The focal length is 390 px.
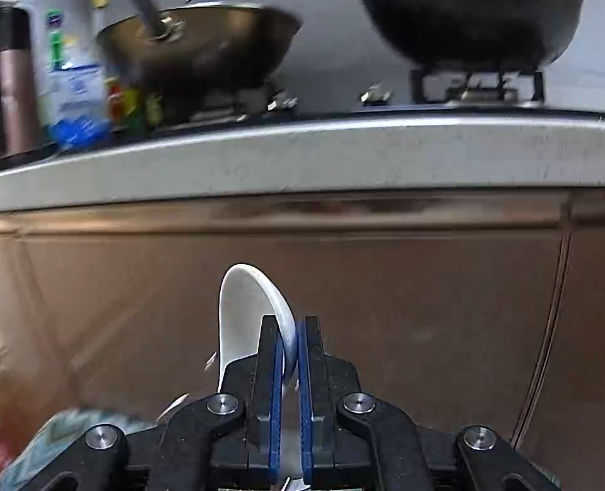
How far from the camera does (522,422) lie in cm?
31.7

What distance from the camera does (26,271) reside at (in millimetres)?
391

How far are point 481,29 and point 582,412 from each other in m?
0.429

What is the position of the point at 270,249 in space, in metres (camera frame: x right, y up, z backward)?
(-0.025, -0.003, -0.300)

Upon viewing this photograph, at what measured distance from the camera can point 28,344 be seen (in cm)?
45.0

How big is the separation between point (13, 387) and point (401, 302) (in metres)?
0.675

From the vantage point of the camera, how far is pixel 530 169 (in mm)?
228

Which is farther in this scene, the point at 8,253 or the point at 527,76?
the point at 527,76

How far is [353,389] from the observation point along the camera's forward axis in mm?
87

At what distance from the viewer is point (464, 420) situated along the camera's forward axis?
12.94 inches

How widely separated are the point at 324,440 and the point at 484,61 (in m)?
0.484

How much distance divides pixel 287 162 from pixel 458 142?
11.8 cm

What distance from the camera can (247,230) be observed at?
298 mm

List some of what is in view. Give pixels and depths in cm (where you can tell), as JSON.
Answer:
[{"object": "brass-coloured wok", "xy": [205, 50], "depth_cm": 45.4}, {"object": "white spoon", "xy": [246, 308]}, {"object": "dark flask", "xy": [0, 81], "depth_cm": 37.7}, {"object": "black wok", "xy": [470, 12], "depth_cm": 33.6}, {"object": "pale counter", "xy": [344, 160], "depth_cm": 25.7}]

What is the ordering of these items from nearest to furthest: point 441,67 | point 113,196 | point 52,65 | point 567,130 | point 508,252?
point 567,130 → point 508,252 → point 113,196 → point 441,67 → point 52,65

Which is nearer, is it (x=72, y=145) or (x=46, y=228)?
(x=46, y=228)

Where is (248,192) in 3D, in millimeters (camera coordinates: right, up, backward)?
(-39, 39, -282)

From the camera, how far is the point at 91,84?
0.575 metres
